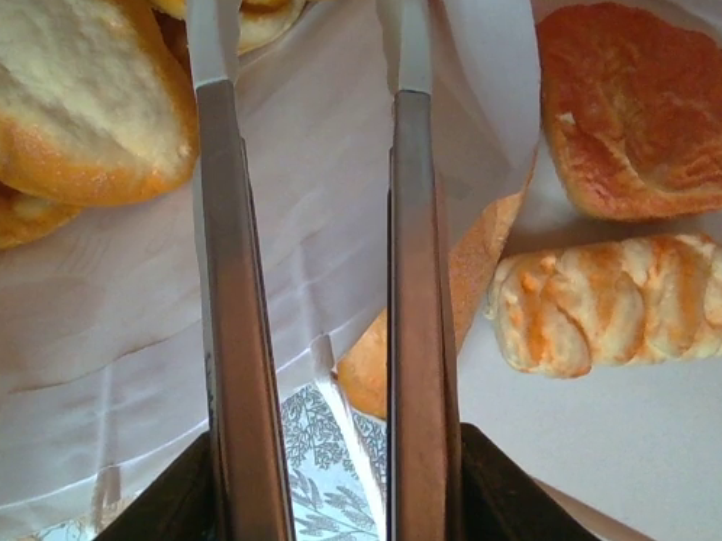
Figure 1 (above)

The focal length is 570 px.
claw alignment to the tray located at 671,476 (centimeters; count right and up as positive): [17.2, -15.1]
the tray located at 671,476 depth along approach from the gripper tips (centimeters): 13.3
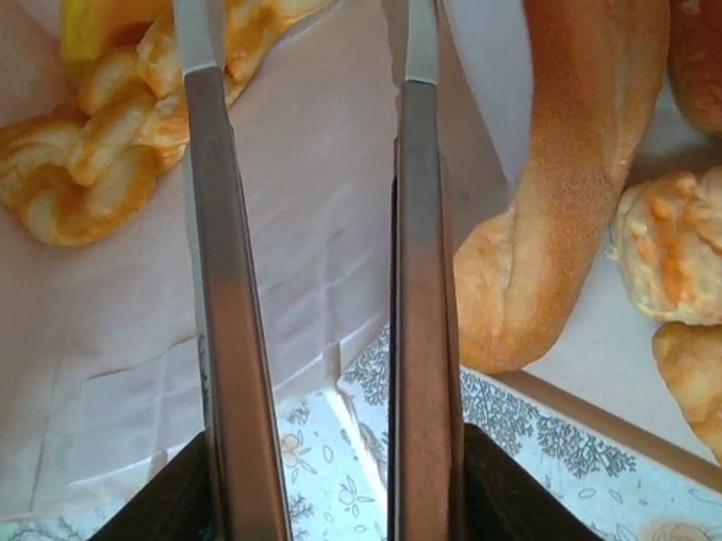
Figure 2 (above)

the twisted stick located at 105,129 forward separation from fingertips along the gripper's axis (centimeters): 13.2
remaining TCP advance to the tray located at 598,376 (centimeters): 13.5
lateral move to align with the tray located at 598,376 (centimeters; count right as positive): 12.2
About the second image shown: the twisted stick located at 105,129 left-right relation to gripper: left
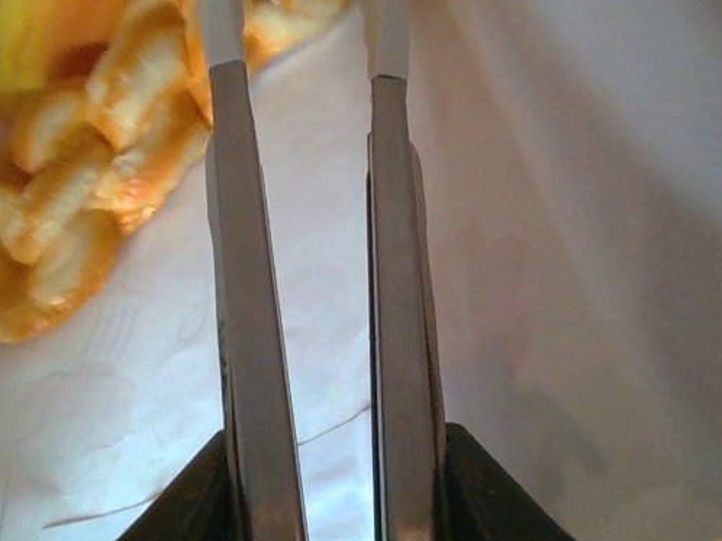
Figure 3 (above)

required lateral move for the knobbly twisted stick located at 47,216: left
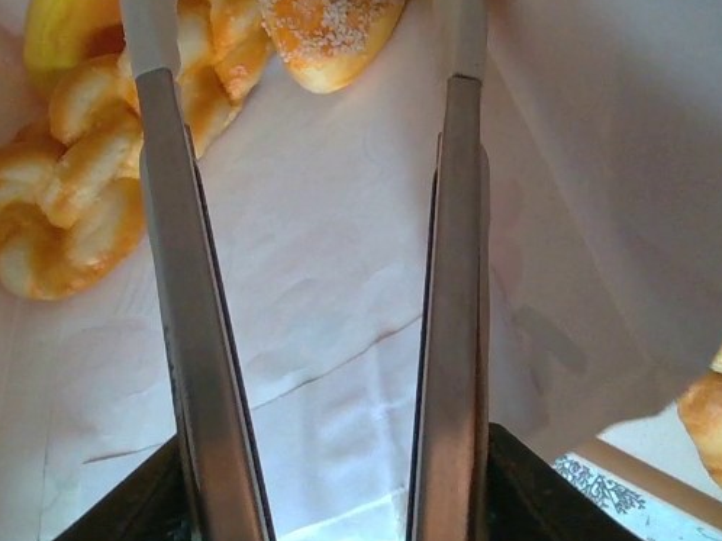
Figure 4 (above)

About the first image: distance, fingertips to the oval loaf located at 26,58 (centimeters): 18.2
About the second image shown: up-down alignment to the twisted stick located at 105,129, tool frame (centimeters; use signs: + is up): 2.4
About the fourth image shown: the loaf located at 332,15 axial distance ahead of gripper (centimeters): 14.5
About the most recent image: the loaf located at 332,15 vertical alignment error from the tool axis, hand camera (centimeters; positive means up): 6.1
